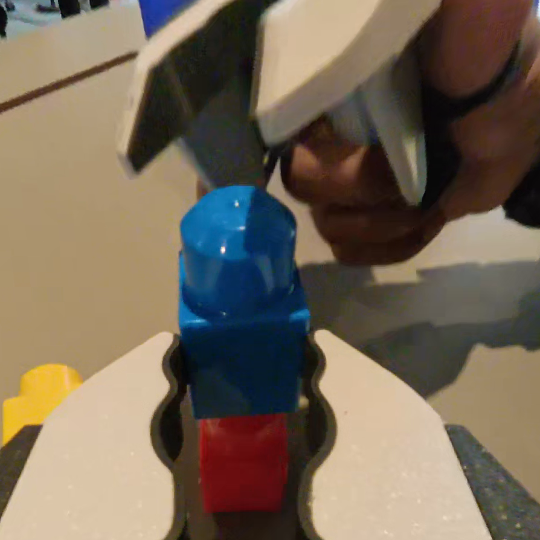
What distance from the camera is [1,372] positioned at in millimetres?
230

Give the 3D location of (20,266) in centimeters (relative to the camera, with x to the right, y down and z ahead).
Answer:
(-15.4, 0.0, 29.9)

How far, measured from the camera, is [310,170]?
186mm

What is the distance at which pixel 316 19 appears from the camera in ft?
0.334

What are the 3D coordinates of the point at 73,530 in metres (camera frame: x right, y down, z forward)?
(-0.030, 0.039, 0.065)

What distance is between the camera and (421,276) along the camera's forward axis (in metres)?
0.307

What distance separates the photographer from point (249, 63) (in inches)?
6.26

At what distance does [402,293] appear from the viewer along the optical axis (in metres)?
0.294

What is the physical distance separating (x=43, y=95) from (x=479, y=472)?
56.1 centimetres

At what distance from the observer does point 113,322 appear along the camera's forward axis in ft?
0.865

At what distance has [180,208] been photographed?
360 mm

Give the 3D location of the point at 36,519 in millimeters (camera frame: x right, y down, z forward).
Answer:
(-36, 38, 66)

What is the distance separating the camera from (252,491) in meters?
0.166
